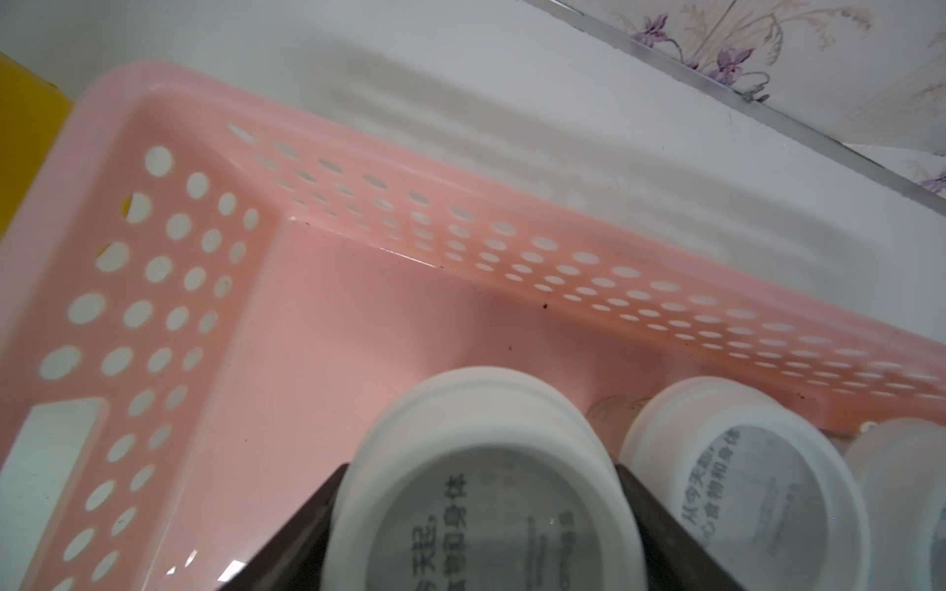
Question: Were the small white-lidded yogurt cup at (x=740, y=469) exchanged with an item placed at the very middle of the picture, in which direction, right or left, would the item be carried?
[a] left
[b] right
Answer: b

Question: Is the horizontal gap from the pink basket at (x=251, y=267) to the left edge bigger than half the image width?
[a] no
[b] yes
Answer: a

Question: Would the small white-lidded yogurt cup at (x=740, y=469) survive a crop that discards the right half of the image?
[a] yes
[b] no
Answer: b

